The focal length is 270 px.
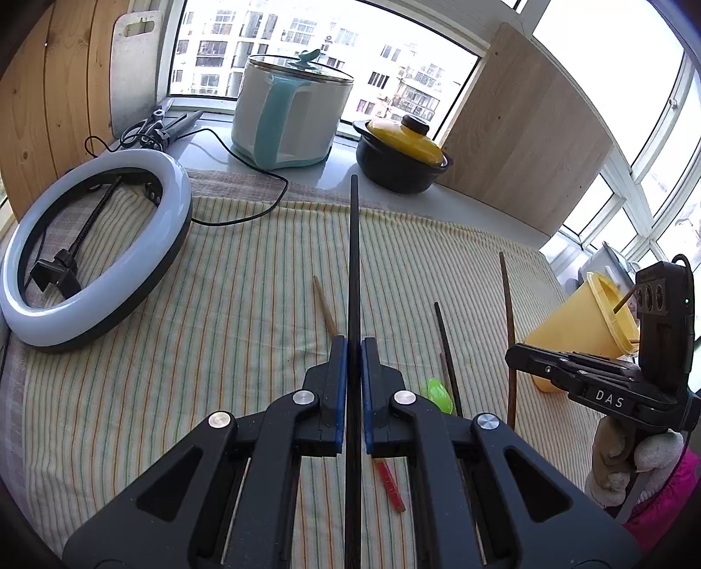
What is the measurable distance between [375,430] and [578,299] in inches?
12.26

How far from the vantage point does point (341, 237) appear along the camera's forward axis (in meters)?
0.310

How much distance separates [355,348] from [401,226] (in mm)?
277

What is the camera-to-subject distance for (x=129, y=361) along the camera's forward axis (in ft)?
0.466

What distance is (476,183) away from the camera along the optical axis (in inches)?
21.95

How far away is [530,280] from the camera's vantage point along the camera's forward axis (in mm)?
434

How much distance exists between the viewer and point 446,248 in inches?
14.92

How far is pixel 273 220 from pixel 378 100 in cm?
41.5

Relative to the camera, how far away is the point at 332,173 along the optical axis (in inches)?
16.13

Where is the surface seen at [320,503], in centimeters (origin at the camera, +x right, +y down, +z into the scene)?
(-2.1, 15.6, 13.6)

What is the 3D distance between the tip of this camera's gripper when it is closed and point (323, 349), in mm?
92

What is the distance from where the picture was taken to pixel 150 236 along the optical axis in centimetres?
15.9

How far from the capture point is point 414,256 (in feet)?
1.110

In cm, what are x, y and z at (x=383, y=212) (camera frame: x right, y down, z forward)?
(4.4, -8.9, 36.8)

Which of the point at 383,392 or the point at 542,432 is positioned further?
the point at 542,432

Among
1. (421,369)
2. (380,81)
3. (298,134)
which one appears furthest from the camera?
(380,81)

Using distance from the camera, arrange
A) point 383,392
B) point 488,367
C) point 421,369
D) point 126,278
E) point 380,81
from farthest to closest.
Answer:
point 380,81 → point 488,367 → point 421,369 → point 126,278 → point 383,392

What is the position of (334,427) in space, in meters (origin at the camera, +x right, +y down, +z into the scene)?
(-0.005, 0.044, 0.070)

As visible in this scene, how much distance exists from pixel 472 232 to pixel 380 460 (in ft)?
1.318

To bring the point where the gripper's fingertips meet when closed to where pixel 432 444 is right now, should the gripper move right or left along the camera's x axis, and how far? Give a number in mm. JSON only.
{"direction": "right", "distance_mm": 21}

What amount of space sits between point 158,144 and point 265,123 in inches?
6.30

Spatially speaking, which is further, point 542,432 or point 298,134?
point 298,134

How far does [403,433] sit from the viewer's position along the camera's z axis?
6.7 cm

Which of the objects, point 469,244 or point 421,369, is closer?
point 421,369

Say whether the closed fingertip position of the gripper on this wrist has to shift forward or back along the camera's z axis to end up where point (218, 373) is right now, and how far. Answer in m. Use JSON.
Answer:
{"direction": "forward", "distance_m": 0.041}

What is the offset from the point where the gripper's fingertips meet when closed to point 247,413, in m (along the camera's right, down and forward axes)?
(-0.073, 0.061, 0.032)

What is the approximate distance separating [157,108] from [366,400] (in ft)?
2.020
